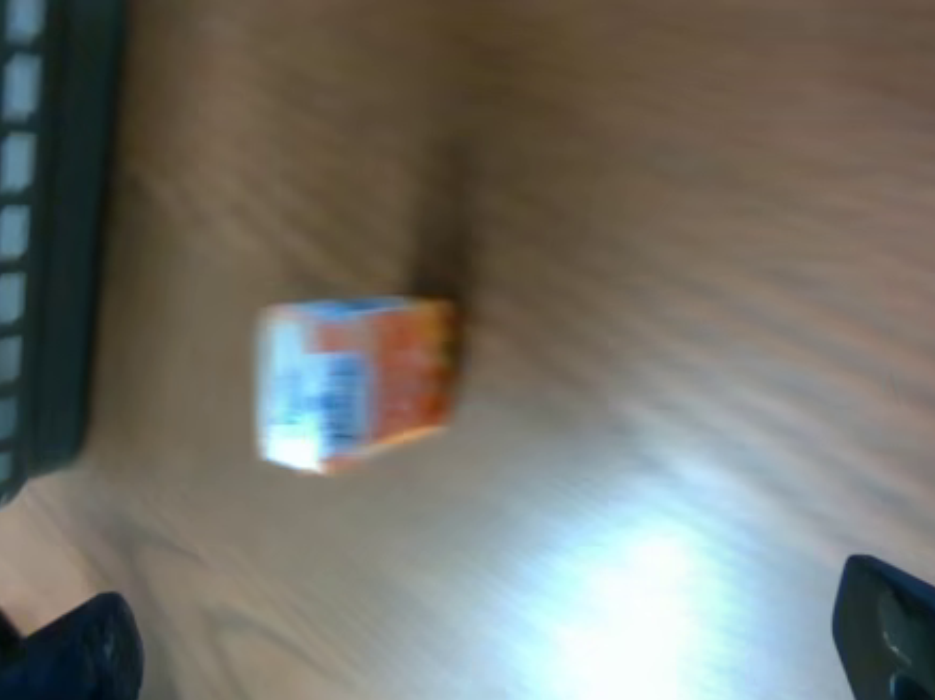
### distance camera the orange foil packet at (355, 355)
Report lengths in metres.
0.231

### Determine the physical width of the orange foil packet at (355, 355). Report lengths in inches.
2.1

